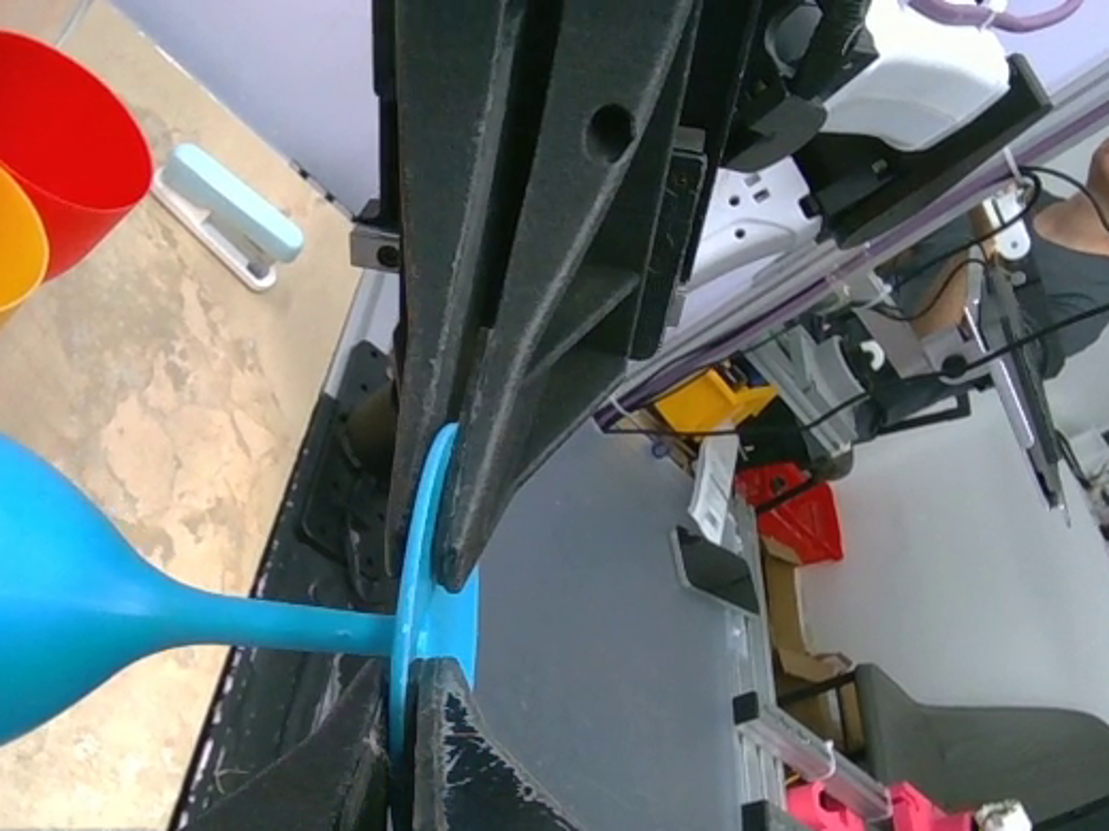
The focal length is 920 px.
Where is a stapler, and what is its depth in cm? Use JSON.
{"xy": [223, 212], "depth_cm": 62.9}
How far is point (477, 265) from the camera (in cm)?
15.6
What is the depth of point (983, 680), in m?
2.517
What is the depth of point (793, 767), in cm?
92.4
